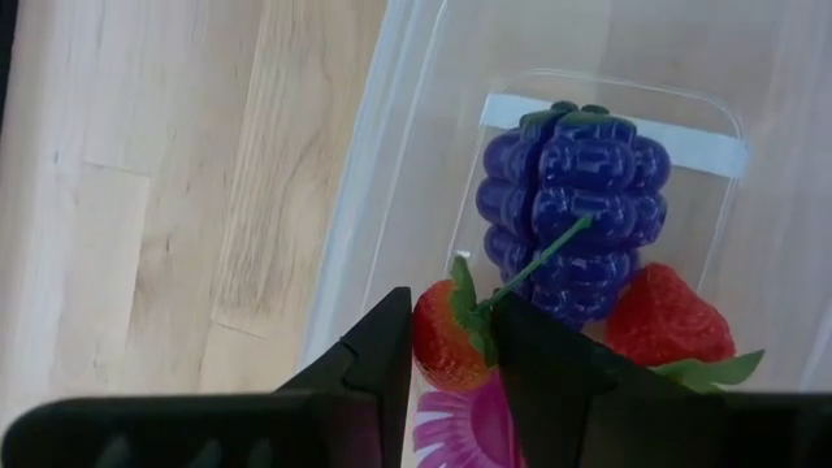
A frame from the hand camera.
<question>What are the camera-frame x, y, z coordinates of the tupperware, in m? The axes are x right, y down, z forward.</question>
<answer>(0.081, -0.055, 0.131)</answer>
